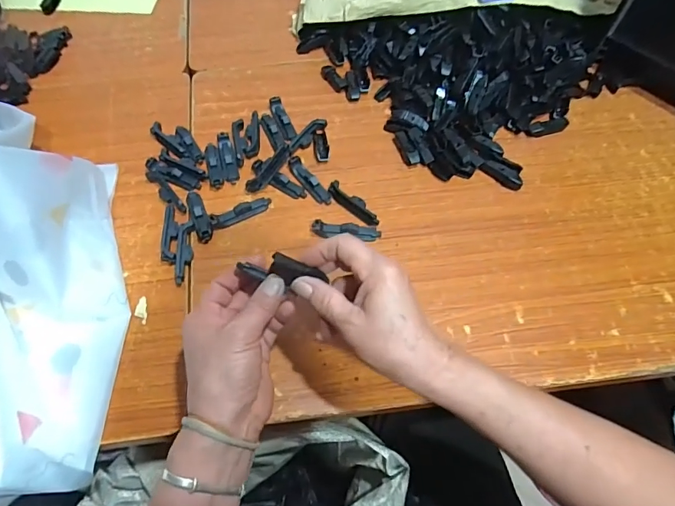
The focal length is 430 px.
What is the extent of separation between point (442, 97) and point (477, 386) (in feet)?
1.37

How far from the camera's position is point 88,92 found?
23.15 inches

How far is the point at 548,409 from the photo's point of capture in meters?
0.31

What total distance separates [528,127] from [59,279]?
0.58 m

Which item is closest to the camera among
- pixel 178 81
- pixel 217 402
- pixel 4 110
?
pixel 217 402

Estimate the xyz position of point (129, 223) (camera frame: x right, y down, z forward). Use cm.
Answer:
(-24.4, -3.5, 48.6)

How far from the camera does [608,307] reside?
1.551 ft

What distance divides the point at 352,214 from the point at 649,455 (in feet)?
1.08

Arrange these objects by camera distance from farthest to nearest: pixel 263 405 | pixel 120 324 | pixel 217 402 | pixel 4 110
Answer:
pixel 4 110 → pixel 120 324 → pixel 263 405 → pixel 217 402

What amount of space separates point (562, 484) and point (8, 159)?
1.617 ft

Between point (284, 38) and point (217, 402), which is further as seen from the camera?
point (284, 38)

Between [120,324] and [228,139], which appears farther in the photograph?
[228,139]

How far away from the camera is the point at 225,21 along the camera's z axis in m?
0.67

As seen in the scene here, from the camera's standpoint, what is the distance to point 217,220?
48.1 centimetres

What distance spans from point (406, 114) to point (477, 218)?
0.17 meters

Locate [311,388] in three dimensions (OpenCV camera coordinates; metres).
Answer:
(-0.025, 0.128, 0.409)

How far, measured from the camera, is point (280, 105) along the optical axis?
22.87 inches

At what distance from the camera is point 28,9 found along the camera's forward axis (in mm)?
655

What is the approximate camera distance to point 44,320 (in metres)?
0.42

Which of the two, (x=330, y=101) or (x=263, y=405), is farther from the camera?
(x=330, y=101)

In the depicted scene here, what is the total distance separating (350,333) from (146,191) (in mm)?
347

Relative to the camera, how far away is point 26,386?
37.4 cm

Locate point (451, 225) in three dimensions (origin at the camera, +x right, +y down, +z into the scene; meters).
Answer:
(0.130, -0.031, 0.513)
